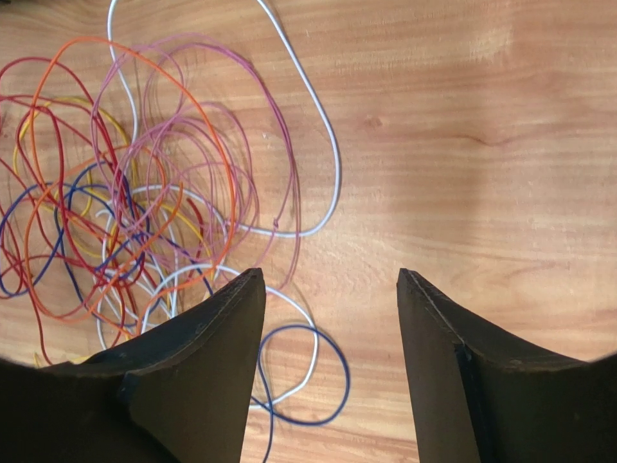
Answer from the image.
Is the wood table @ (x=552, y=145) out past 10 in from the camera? no
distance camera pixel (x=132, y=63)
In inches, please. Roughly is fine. Looks like 10 in.
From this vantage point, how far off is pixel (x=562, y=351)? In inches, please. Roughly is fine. Somewhere near 8 in.
